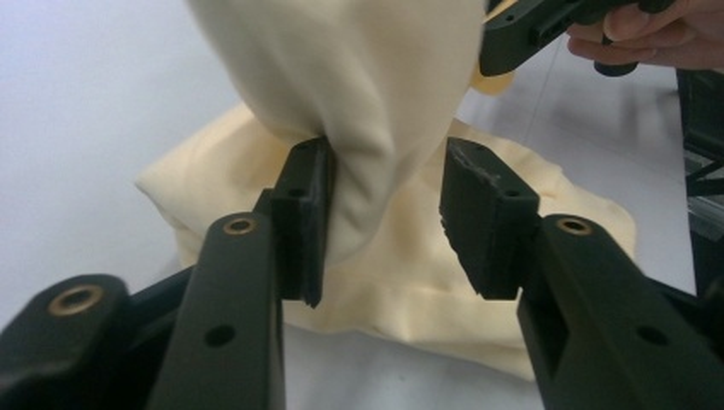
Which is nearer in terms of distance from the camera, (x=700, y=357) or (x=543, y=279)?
(x=700, y=357)

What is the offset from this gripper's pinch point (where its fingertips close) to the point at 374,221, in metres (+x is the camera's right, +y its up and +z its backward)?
(-0.001, -0.010, -0.012)

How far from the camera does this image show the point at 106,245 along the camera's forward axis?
0.162m

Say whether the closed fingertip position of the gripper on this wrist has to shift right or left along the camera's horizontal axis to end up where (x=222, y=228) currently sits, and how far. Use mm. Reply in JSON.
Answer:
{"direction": "left", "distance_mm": 34}

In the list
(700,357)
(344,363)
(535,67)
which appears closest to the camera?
(700,357)

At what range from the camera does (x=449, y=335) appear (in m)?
0.144

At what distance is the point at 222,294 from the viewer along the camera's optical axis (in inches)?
2.38

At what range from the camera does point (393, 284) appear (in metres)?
0.155

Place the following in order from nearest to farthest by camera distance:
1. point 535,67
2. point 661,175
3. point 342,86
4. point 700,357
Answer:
point 700,357, point 342,86, point 661,175, point 535,67

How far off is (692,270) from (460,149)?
0.196 m

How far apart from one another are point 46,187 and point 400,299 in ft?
0.562

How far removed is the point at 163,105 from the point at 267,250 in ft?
0.602

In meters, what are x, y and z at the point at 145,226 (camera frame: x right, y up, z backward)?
(-0.099, -0.010, -0.169)

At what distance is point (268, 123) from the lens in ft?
0.408

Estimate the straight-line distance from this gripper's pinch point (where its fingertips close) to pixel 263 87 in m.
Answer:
0.046

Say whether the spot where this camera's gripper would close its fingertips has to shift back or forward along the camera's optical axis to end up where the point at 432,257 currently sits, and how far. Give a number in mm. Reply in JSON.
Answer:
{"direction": "forward", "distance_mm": 54}

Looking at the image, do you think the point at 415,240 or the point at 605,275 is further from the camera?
the point at 415,240

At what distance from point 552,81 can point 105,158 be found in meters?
0.308

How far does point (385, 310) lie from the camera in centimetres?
14.8

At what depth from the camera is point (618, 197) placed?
0.232 meters

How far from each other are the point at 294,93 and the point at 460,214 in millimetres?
58

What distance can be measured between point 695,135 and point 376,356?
0.304 m

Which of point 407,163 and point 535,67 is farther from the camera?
point 535,67

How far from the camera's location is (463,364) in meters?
0.158

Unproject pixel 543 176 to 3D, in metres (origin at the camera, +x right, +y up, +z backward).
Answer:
(0.104, 0.016, -0.212)

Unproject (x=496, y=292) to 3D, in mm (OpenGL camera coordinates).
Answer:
(32, -21, -89)

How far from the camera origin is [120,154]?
189 mm
